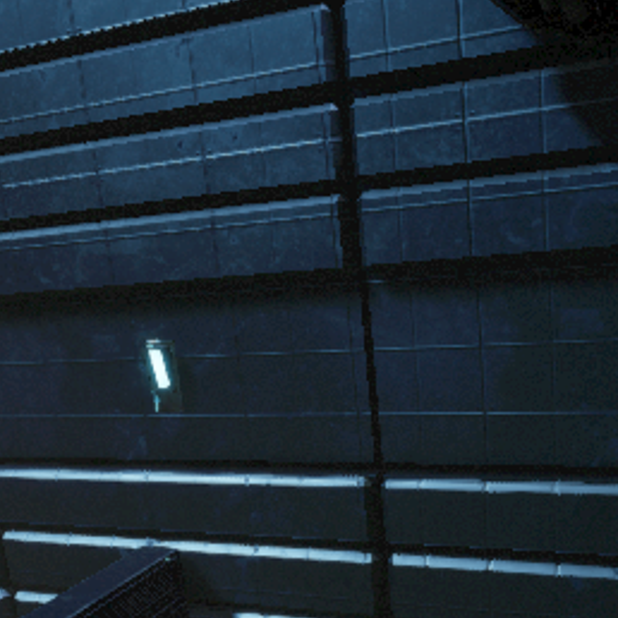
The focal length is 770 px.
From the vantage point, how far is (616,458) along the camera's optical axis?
7.62m

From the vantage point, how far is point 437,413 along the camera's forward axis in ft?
27.7

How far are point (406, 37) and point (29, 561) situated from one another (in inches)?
337

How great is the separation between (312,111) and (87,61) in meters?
2.89

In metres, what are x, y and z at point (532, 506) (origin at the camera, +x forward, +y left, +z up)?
(7.83, -2.42, -2.14)

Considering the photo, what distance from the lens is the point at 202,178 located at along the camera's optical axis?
9200 millimetres

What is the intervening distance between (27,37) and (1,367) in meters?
4.23

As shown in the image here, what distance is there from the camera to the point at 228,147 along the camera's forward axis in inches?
355

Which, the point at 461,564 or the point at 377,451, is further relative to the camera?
the point at 377,451

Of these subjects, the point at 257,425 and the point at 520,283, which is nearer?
the point at 520,283

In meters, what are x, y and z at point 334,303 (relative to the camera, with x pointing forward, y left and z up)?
(8.86, -0.32, 0.01)

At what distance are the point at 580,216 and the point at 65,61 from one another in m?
6.24

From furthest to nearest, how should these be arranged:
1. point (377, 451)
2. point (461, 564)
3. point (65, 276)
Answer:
point (65, 276) > point (377, 451) > point (461, 564)

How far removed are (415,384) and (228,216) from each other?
2.84 meters

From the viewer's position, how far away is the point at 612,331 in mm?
7571

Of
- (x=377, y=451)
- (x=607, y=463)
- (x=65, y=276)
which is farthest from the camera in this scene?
(x=65, y=276)

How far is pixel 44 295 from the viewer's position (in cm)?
1045

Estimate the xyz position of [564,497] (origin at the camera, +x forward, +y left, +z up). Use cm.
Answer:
(767, -271, -200)

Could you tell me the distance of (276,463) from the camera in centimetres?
963

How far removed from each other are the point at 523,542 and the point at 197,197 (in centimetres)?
536

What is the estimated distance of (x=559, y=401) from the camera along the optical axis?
7844 mm

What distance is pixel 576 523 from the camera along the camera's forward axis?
7.64 m

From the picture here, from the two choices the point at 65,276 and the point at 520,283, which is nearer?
the point at 520,283
